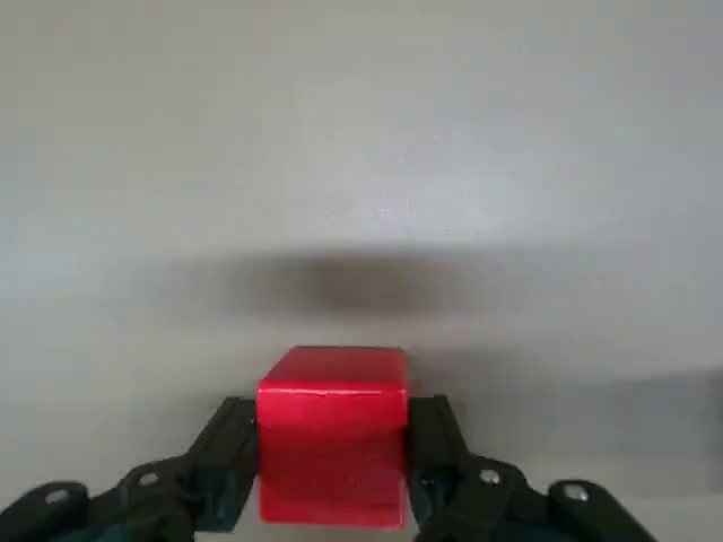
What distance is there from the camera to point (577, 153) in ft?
0.595

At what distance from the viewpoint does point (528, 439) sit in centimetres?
18.9

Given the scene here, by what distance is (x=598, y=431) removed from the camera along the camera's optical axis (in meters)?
0.187

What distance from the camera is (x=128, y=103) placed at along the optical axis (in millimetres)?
193

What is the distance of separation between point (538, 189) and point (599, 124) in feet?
0.119

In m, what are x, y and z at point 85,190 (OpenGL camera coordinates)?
(-0.127, 0.039, -0.196)

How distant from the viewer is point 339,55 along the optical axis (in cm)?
18.6

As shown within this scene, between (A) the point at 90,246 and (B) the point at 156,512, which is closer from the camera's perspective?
(B) the point at 156,512

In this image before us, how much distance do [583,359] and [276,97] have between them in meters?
0.174

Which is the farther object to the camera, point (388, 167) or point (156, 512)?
point (388, 167)

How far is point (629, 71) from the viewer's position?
0.178 m

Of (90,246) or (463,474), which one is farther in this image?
(90,246)

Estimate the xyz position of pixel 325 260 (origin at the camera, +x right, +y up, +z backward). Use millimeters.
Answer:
(-17, 7, -191)

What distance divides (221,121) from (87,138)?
63 millimetres

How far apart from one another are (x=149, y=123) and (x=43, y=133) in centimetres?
5.0

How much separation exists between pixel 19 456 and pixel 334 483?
0.575 feet

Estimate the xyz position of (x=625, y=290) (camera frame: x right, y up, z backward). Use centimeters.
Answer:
(11.0, -0.6, -18.3)

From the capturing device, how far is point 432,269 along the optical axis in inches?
7.41

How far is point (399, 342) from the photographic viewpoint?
0.626 ft

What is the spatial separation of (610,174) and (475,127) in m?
0.060

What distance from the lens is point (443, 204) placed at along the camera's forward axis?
0.611ft
